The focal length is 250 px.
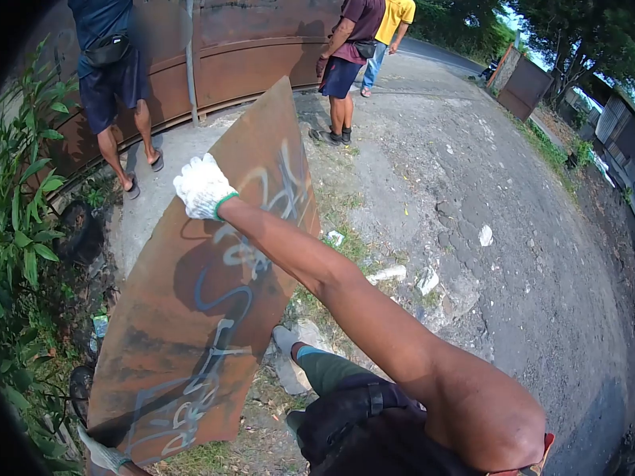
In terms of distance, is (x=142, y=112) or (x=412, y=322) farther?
(x=142, y=112)

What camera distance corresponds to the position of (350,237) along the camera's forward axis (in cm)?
152.7

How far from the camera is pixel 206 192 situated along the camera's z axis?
0.37 meters

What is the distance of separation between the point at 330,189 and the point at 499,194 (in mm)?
2007

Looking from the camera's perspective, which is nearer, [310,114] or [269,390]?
[269,390]

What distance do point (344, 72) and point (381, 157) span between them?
2.921 feet

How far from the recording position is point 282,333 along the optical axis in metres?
1.18

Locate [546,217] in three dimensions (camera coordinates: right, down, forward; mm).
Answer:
(3029, -301, 2176)

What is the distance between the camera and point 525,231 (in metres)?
1.96

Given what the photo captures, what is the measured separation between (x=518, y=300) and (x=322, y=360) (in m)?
2.01

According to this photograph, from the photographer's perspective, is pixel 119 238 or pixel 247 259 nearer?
pixel 247 259

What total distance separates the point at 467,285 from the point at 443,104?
9.486 feet

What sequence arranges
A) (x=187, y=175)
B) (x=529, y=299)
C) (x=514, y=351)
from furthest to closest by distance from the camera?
1. (x=529, y=299)
2. (x=514, y=351)
3. (x=187, y=175)

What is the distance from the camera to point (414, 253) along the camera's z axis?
1.62 m

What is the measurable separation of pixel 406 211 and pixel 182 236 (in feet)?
5.39

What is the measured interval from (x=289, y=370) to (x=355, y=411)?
82.7cm

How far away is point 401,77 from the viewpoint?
3.06 m

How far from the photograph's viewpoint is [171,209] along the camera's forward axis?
42.4 centimetres

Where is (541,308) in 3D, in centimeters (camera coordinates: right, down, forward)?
(216.3, 69.0, 154.4)

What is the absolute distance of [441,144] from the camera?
233.6cm

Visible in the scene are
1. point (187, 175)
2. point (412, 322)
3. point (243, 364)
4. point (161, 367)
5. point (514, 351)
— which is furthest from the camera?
point (514, 351)

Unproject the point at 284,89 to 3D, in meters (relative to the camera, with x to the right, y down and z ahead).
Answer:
(-0.111, -0.452, 0.644)

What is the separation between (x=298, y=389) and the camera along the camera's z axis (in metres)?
1.07
